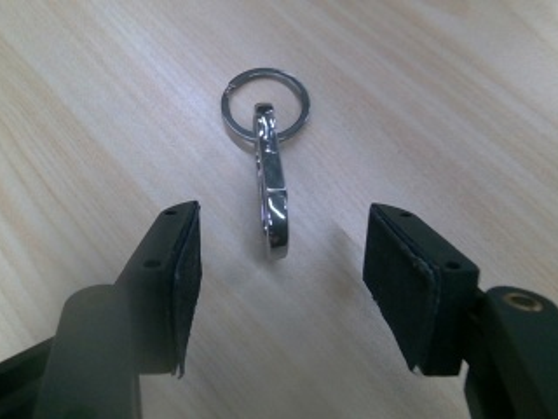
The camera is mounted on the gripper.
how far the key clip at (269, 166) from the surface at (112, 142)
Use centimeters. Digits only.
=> 5.8
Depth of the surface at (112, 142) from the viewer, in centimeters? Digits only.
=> 12.6
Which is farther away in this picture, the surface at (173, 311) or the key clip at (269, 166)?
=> key clip at (269, 166)
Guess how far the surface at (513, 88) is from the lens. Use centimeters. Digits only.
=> 14.0
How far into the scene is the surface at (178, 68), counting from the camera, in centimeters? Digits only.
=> 13.3
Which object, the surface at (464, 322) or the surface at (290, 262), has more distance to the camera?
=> surface at (290, 262)
